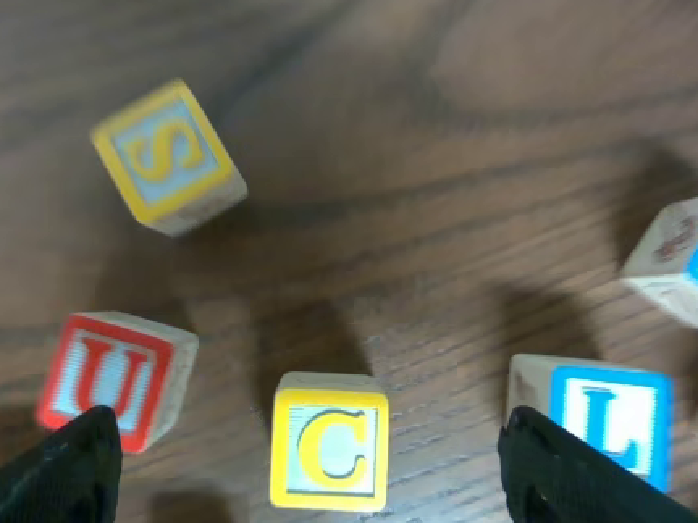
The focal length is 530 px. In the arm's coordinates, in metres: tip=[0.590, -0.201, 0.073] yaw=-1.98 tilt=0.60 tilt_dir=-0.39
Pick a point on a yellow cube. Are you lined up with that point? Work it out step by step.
Yellow cube: pixel (328, 456)
Going straight down, the gripper lands at: (302, 406)
Offset right in the picture ≈ 0.006 m
Offset up in the picture ≈ -0.012 m
Picture right, in the arm's axes = (cos(yaw), sin(yaw)) = (cos(-1.98), sin(-1.98)) = (-0.398, -0.917)
Picture up, in the arm's axes = (-sin(yaw), cos(yaw)) = (0.917, -0.398)
Move = offset right × picture right + offset up × picture up = 0.006 × (-0.398, -0.917) + (-0.012) × (0.917, -0.398) = (-0.013, -0.001) m
New position = tip + move = (0.590, -0.201) + (-0.013, -0.001) = (0.577, -0.202) m
Length of the move = √((-0.013)² + (-0.001)²) = 0.013 m
Lined up (within 0.02 m)? 0.013 < 0.02, so yes
